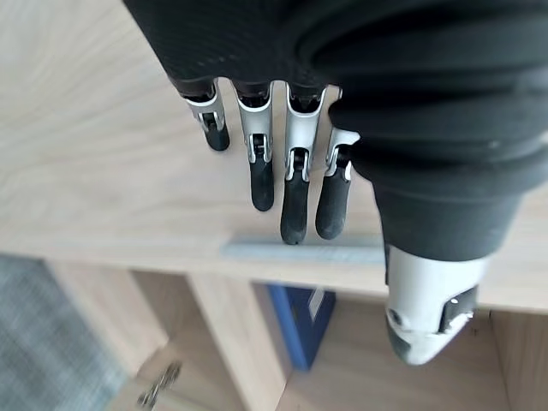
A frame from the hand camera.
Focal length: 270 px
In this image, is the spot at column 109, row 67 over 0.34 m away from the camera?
no

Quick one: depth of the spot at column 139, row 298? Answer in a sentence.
The depth of the spot at column 139, row 298 is 0.696 m.

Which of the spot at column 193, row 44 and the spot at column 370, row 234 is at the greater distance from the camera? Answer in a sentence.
Comparing the spot at column 370, row 234 and the spot at column 193, row 44, the more distant object is the spot at column 370, row 234.

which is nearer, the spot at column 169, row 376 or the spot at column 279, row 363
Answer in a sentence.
Between the spot at column 169, row 376 and the spot at column 279, row 363, the one closer to the camera is the spot at column 279, row 363.

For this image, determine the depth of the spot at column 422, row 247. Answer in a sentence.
From the viewpoint of this photo, the spot at column 422, row 247 is 0.065 m away.

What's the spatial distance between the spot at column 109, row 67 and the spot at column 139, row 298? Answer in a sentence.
The 3D distance between the spot at column 109, row 67 and the spot at column 139, row 298 comes to 0.640 m.

